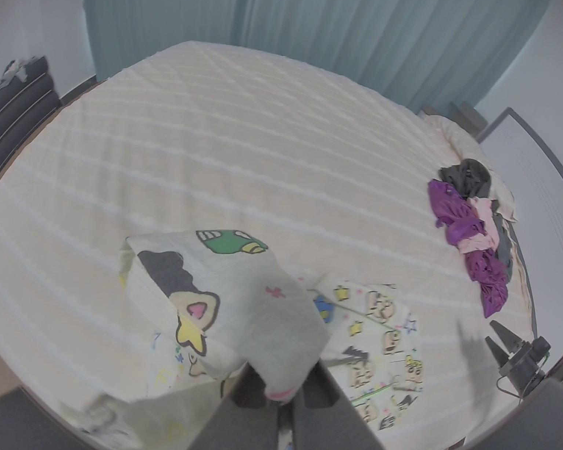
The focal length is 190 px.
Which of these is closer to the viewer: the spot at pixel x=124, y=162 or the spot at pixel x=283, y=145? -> the spot at pixel x=124, y=162
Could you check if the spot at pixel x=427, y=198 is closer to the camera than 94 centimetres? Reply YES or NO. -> YES
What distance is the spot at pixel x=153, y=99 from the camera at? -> 41.7 centimetres
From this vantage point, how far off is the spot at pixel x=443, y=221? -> 42.1 centimetres
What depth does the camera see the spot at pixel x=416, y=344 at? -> 23.4 centimetres
